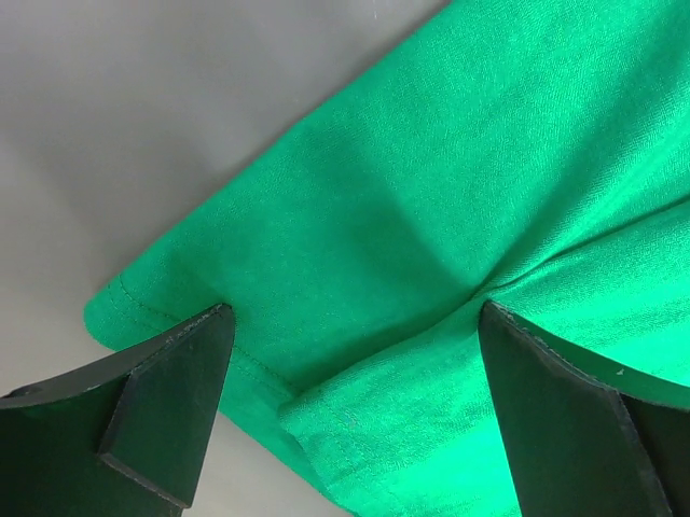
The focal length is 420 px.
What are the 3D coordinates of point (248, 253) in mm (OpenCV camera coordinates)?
(-34, -2, 139)

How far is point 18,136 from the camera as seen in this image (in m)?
0.121

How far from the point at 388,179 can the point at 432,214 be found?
0.018m

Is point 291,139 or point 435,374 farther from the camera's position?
point 435,374

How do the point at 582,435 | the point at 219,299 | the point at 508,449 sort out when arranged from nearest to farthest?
the point at 582,435 < the point at 508,449 < the point at 219,299

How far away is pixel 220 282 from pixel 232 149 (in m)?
0.046

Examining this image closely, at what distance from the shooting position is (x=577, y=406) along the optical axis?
8.1cm

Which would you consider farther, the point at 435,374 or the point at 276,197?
the point at 435,374

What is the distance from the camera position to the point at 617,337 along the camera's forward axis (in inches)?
6.00

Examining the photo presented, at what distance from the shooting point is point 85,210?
0.132 m

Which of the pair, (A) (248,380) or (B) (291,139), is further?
(A) (248,380)

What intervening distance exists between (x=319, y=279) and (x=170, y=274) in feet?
0.165

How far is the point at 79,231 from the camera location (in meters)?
0.135

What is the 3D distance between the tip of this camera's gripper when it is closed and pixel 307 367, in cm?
3.0

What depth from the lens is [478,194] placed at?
0.130 metres

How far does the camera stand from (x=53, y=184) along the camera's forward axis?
0.419ft

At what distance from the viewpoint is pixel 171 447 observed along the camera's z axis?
10.1 centimetres

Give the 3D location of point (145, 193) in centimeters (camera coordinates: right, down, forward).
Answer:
(-6.4, -2.0, 12.9)

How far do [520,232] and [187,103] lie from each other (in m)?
0.108

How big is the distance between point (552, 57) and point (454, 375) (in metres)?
0.110

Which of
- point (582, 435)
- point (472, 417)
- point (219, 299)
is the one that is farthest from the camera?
point (472, 417)

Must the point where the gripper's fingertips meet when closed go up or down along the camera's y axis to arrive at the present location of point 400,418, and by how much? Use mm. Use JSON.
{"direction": "down", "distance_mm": 45}

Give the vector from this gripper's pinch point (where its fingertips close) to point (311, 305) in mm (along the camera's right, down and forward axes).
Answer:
(-15, -3, -2)

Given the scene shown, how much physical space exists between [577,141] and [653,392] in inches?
3.12

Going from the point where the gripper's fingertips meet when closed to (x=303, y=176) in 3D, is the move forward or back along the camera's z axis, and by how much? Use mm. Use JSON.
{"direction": "back", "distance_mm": 22}

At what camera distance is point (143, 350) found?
10.0 centimetres

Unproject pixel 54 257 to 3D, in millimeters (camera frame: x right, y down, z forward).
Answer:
(-99, 0, 139)
